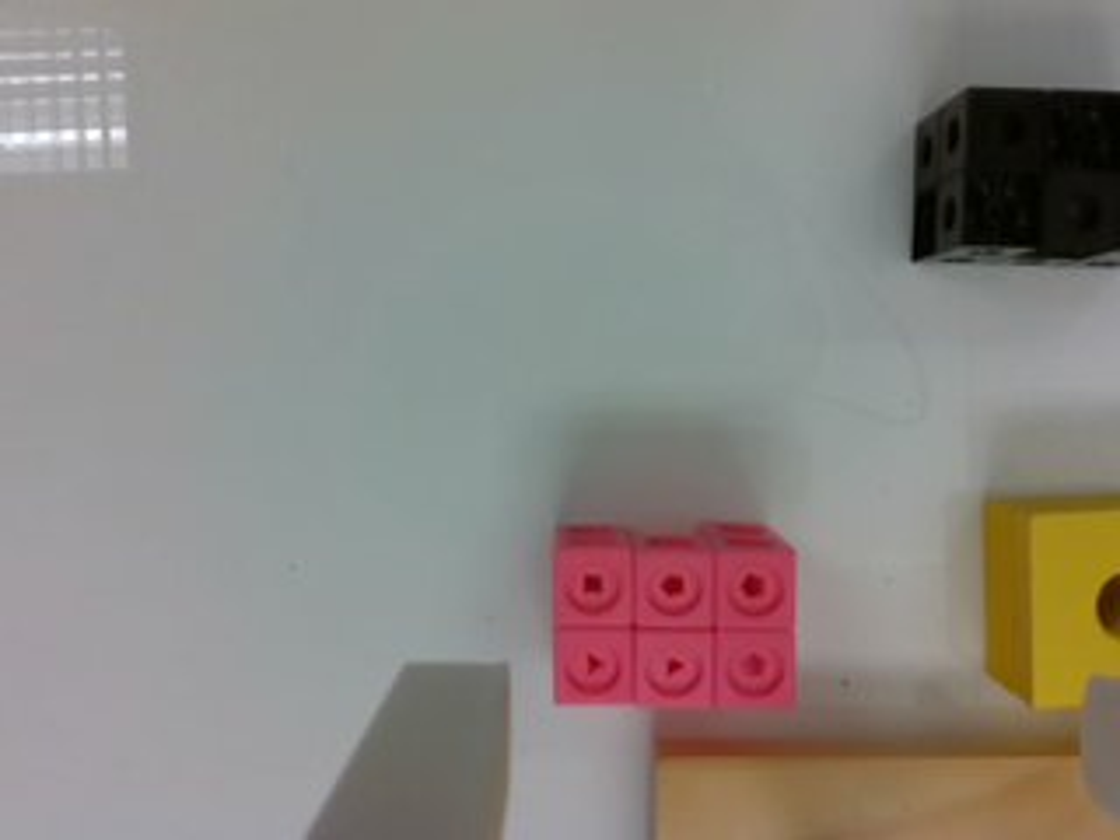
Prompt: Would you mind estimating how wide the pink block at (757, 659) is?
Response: 0.019 m

